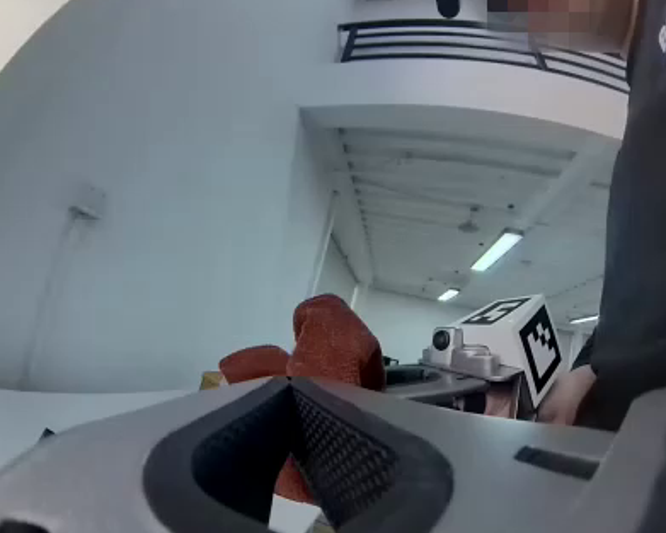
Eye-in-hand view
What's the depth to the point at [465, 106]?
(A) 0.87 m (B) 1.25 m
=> (B)
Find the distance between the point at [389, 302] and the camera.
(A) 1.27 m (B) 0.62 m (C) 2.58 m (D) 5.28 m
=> (D)
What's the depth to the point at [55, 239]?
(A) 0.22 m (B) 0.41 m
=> (B)
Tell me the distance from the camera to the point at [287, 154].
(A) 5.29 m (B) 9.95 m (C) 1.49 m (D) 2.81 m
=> (C)
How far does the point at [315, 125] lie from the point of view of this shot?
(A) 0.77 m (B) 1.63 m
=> (B)
